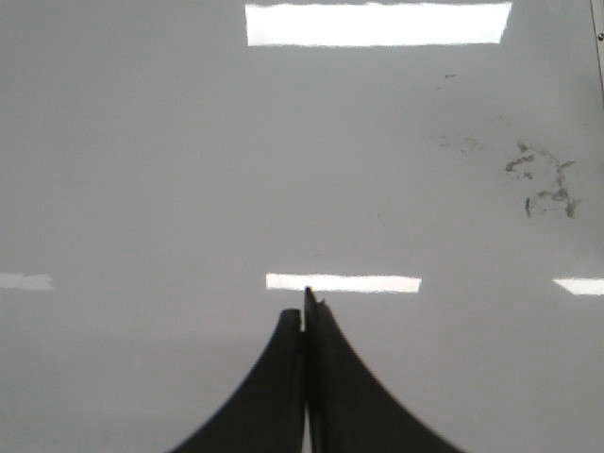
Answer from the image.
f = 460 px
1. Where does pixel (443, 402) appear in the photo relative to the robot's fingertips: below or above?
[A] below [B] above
A
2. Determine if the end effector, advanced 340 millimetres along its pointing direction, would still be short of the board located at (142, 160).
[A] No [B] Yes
A
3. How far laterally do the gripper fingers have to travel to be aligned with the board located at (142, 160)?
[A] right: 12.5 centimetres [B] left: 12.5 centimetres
B
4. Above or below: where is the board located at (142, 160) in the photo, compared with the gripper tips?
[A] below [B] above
B
